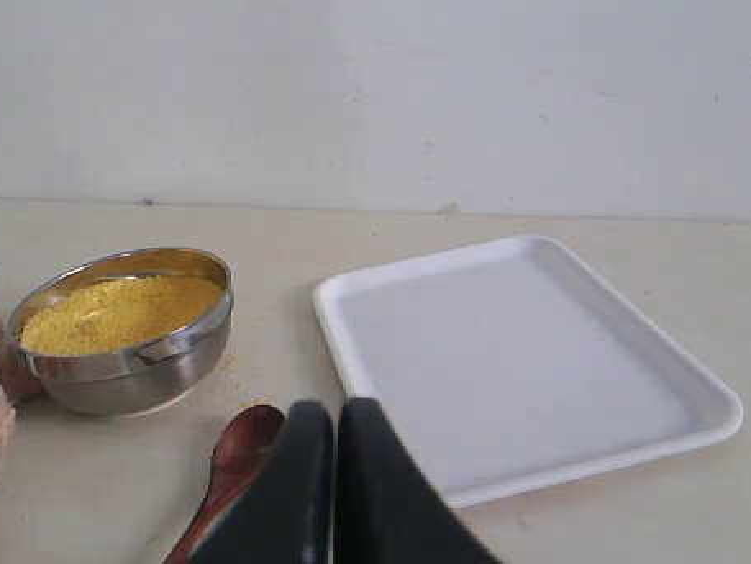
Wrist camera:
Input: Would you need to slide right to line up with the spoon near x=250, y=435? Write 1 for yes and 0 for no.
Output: 0
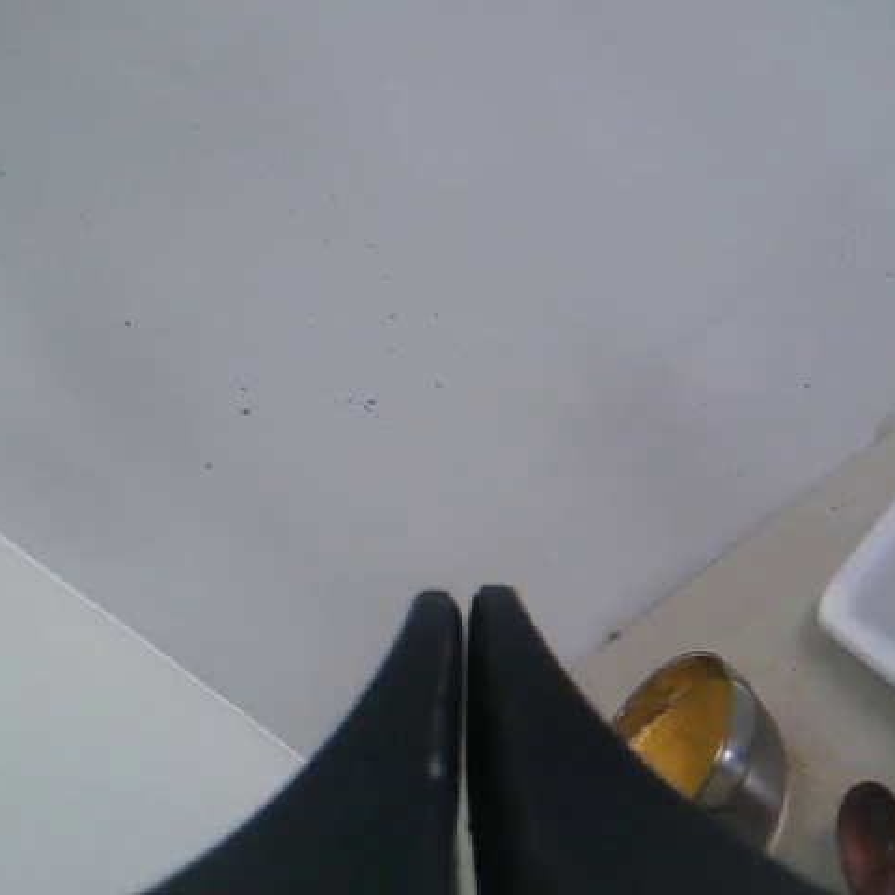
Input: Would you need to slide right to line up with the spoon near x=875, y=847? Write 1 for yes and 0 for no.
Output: 1
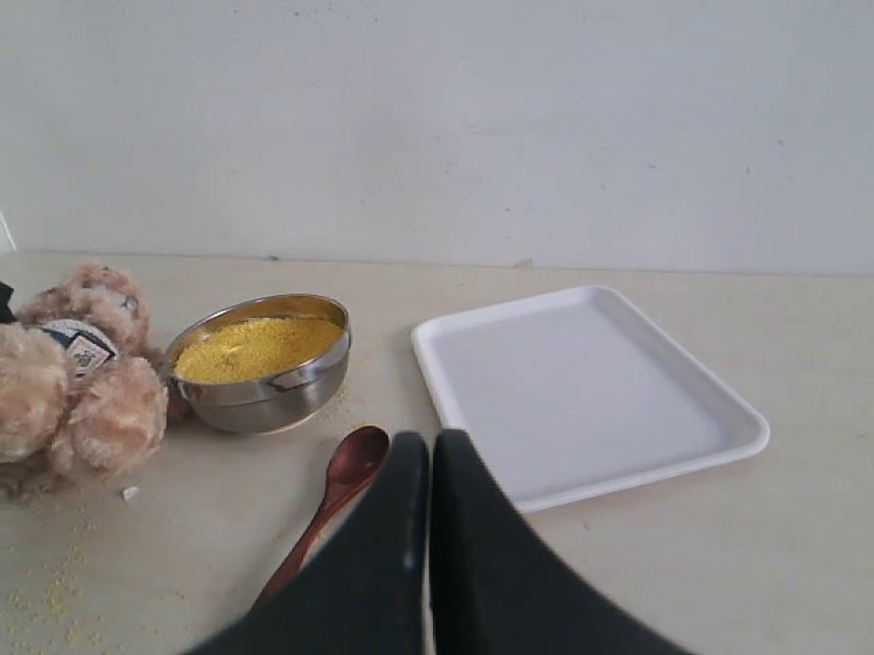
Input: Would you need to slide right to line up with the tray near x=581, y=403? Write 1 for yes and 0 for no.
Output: 1
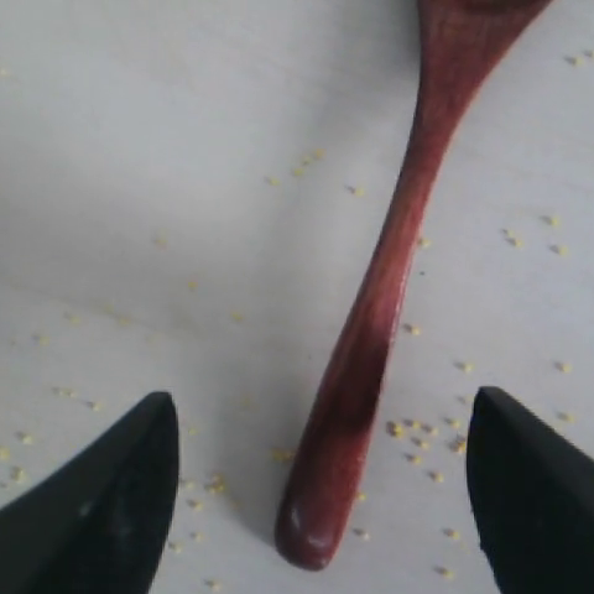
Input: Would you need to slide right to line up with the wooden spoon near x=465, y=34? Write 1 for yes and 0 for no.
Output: 1
